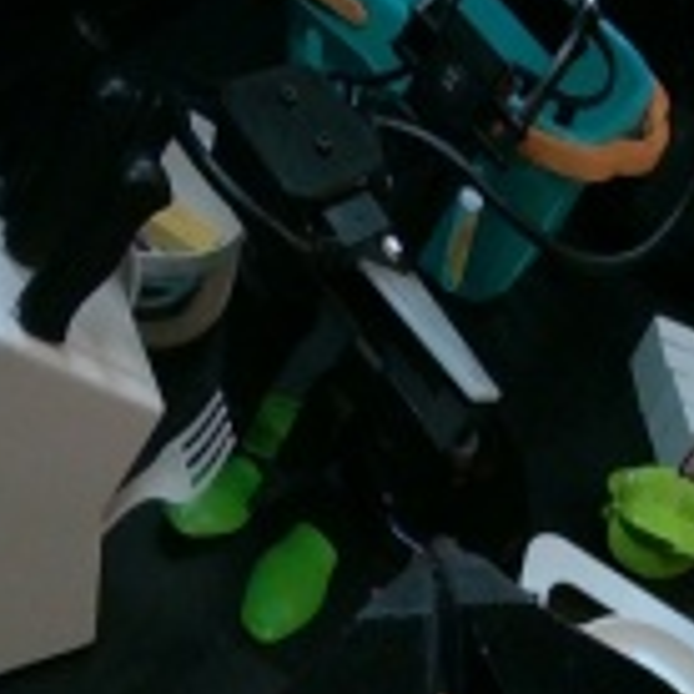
Q: Distance of the point at (7, 213) from the lens?
1: 262 millimeters
2: 30 millimeters
3: 128 millimeters
4: 62 millimeters
A: 1: 262 millimeters
Q: how far is the point at (505, 264) from the point at (626, 314) in real life
1: 129 millimeters
2: 187 millimeters
A: 1: 129 millimeters
Q: Does the point at (17, 580) appear deeper in the image than the point at (505, 264)?
1: No
2: Yes
A: 1: No
Q: What's the 3D distance the point at (178, 47) to the point at (7, 213)?
1: 109 millimeters
2: 54 millimeters
3: 218 millimeters
4: 437 millimeters
A: 4: 437 millimeters
Q: Compute the depth difference, the point at (555, 329) minus the point at (565, 485).
1: 93 millimeters
2: 58 millimeters
A: 1: 93 millimeters
Q: Looking at this photo, what's the depth of the point at (626, 314)?
1: 1183 millimeters
2: 605 millimeters
A: 2: 605 millimeters
Q: What's the depth of the point at (178, 47) in this frame?
1: 672 millimeters
2: 1266 millimeters
A: 1: 672 millimeters
